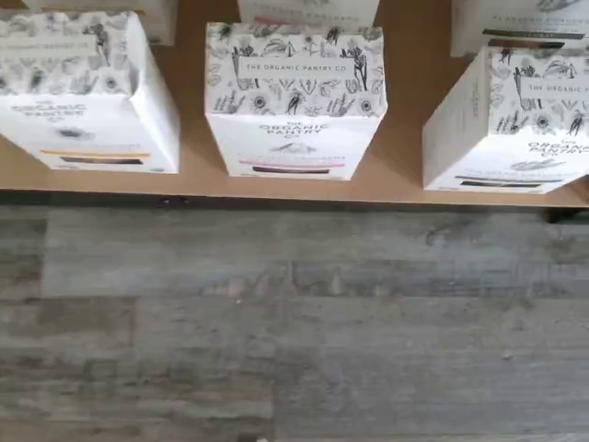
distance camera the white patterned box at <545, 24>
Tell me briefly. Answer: I'd estimate 49.9 centimeters.
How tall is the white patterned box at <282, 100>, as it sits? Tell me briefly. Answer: It's 18.8 centimeters tall.
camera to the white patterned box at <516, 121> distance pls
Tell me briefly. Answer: Close to 37.1 centimeters.
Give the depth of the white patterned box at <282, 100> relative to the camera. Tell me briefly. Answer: Approximately 37.0 centimeters.
